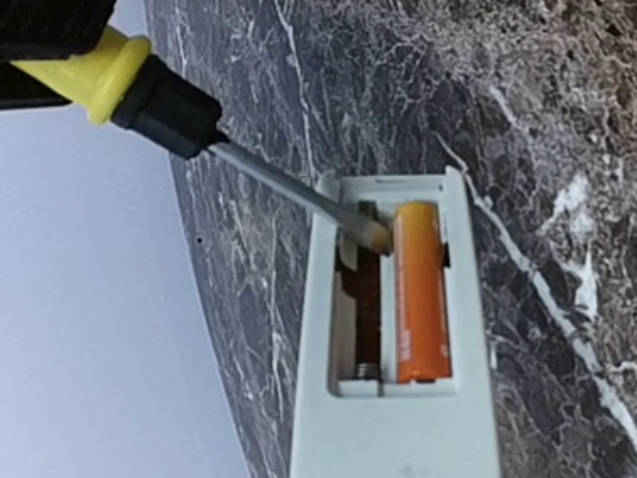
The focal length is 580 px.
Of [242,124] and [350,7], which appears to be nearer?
[350,7]

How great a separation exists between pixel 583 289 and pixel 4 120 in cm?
71.9

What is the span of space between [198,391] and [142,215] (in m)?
0.22

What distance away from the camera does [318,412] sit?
0.10 m

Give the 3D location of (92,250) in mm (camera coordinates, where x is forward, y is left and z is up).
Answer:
(646, 266, -13)

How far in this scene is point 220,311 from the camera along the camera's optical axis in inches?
22.19

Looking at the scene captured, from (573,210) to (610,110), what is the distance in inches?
1.32

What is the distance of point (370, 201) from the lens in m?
0.13

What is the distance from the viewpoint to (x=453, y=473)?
8.6 centimetres

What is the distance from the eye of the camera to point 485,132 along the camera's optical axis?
19.4 centimetres

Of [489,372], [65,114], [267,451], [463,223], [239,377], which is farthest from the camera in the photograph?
[65,114]

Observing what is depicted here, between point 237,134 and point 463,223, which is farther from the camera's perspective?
point 237,134

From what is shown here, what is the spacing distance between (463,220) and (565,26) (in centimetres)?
8.0

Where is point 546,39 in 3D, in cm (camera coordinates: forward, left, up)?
(16.2, -6.9, 6.2)

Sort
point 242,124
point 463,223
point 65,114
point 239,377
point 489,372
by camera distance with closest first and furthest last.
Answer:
1. point 489,372
2. point 463,223
3. point 242,124
4. point 239,377
5. point 65,114

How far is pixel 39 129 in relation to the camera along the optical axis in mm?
678

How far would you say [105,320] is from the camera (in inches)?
24.54

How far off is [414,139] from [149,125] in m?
0.15

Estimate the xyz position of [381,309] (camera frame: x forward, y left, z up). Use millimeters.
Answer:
(115, -12, -14)

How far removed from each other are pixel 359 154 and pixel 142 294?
44.4 cm

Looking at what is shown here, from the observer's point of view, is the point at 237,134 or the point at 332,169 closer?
the point at 332,169

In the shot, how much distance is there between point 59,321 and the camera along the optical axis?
23.80 inches

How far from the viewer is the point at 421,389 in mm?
98
